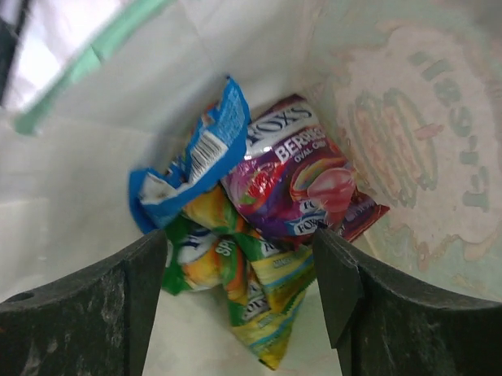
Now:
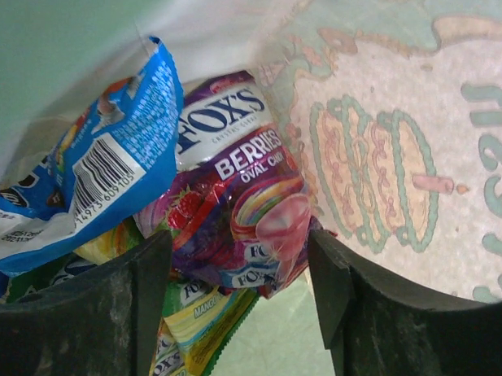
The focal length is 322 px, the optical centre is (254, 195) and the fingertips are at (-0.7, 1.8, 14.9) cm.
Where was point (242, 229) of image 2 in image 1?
[298, 193]
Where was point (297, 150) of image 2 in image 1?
[346, 145]
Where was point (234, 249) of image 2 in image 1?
[293, 206]
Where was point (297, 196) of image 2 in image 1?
[339, 169]
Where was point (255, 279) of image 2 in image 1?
[310, 227]
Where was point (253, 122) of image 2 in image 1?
[301, 124]
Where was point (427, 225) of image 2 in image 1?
[433, 165]
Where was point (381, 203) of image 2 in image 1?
[406, 164]
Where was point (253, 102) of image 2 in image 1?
[303, 112]
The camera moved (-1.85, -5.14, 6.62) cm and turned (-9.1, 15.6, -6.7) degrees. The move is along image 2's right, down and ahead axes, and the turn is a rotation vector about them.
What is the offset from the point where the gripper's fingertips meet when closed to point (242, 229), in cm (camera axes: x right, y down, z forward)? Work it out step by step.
Same point in image 1: (298, 193)
Lens distortion: small
With the camera's turn undone = (298, 193) rotated by (9.1, -15.6, 6.7) degrees = (213, 141)
Shift in y = 141 - 229 = -88 px
Pixels from centre = 141 - 195 = -54 px
Depth = (focal length × move down - pixels from centre × move ahead) / shift = (322 × (-5.14) - (-54) × 6.62) / (-88) = (-1655.08 - (-357.48)) / (-88) = -1297.6 / (-88) = 14.7 cm
Right of the camera = (x - centre x) × depth / focal length = (242 - 254) × 14.7 / 322 = -0.5 cm
Down from the camera = (y - centre y) × depth / focal length = (229 - 195) × 14.7 / 322 = 1.6 cm
Offset = (right, down, depth) - fingertips = (-0.5, 1.6, 14.7) - (-0.7, 1.8, 14.9) = (0.2, -0.2, -0.2) cm
Would closing now pinch that exact spot? yes
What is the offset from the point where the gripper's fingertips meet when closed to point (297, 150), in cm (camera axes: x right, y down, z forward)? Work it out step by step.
Same point in image 1: (346, 145)
Lens distortion: small
With the camera's turn undone = (346, 145) rotated by (9.1, -15.6, 6.7) degrees = (266, 100)
Shift in y = 100 - 150 = -50 px
Pixels from centre = 100 - 195 = -95 px
Depth = (focal length × move down - pixels from centre × move ahead) / shift = (322 × (-5.14) - (-95) × 6.62) / (-50) = (-1655.08 - (-628.9)) / (-50) = -1026.18 / (-50) = 20.5 cm
Right of the camera = (x - centre x) × depth / focal length = (297 - 254) × 20.5 / 322 = 2.7 cm
Down from the camera = (y - centre y) × depth / focal length = (150 - 195) × 20.5 / 322 = -2.9 cm
Offset = (right, down, depth) - fingertips = (2.7, -2.9, 20.5) - (-0.7, 1.8, 14.9) = (3.4, -4.7, 5.6) cm
Would closing now pinch that exact spot? no
